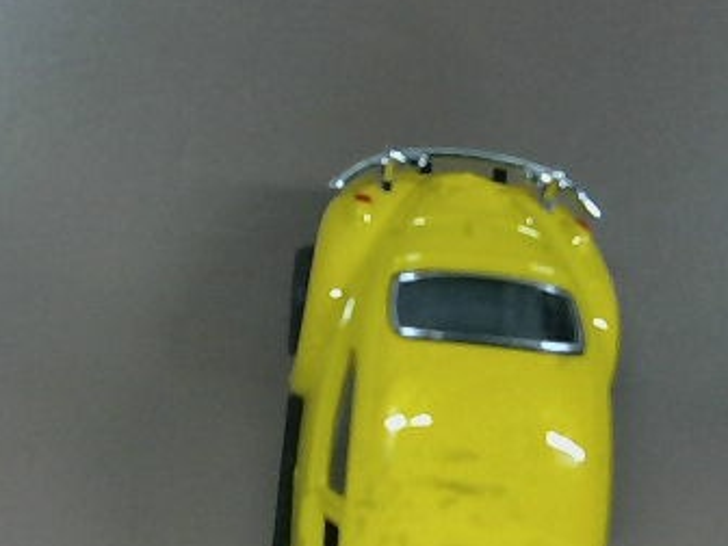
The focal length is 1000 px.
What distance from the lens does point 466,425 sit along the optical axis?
127mm

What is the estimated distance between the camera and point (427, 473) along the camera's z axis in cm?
12.6

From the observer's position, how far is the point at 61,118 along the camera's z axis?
0.17 m

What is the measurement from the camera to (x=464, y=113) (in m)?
0.17

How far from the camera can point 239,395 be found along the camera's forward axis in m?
0.17

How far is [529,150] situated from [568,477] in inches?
2.69

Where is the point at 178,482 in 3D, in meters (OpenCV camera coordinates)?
(-0.032, 0.036, 0.169)

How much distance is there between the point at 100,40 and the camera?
169mm

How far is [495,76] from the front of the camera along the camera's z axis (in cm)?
17.6

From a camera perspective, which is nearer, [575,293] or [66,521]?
[575,293]

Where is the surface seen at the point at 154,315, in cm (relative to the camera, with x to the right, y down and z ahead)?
(-3.6, 0.7, 16.9)

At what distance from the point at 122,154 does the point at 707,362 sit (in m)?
0.11

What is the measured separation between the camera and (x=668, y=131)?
179 millimetres

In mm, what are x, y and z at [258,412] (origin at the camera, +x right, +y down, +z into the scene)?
(-18, 24, 171)

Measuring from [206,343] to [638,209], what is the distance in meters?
0.08

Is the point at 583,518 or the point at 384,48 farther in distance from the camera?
the point at 384,48

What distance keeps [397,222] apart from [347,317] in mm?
15

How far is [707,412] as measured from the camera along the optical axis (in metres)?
0.18

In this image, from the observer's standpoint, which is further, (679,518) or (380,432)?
(679,518)

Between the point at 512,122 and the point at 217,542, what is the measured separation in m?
0.09
